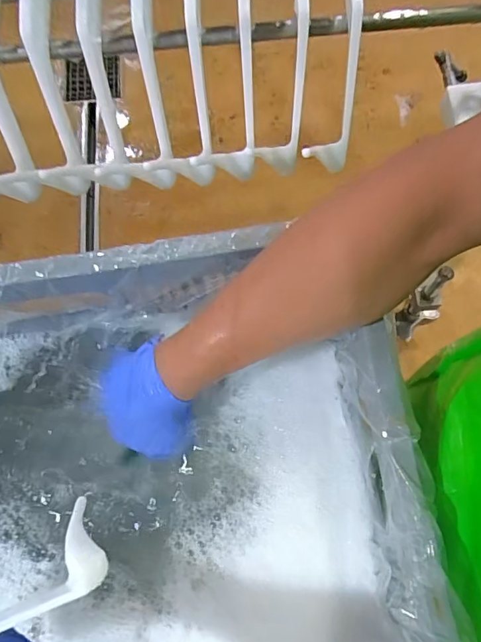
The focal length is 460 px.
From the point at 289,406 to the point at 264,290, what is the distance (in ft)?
0.443

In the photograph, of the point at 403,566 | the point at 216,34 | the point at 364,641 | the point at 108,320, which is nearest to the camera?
the point at 403,566

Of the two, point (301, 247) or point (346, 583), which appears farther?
point (346, 583)

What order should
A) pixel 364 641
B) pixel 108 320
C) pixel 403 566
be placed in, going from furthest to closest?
pixel 108 320
pixel 364 641
pixel 403 566

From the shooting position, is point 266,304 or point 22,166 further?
point 22,166

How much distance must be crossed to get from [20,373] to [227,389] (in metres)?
0.195

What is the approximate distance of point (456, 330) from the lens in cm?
69.6

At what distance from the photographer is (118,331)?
429 millimetres

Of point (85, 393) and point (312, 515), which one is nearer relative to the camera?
point (312, 515)

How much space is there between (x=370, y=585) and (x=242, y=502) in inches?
4.71

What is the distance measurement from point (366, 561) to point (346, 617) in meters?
0.045

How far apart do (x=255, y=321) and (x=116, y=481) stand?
0.644 feet

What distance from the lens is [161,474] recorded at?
0.386 meters

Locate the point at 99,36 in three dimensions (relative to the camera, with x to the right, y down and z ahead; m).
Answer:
(-0.106, -0.211, 0.379)

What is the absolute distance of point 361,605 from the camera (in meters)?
0.339

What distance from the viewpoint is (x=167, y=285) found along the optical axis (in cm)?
39.1

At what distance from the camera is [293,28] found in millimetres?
377

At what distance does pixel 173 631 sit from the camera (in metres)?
0.354

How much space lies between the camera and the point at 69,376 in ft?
1.470

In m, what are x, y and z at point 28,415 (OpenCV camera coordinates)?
(-0.201, 0.092, 0.441)

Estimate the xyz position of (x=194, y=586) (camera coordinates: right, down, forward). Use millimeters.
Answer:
(-38, 219, 362)

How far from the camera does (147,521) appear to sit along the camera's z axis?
382mm

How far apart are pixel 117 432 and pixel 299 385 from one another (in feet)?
0.529
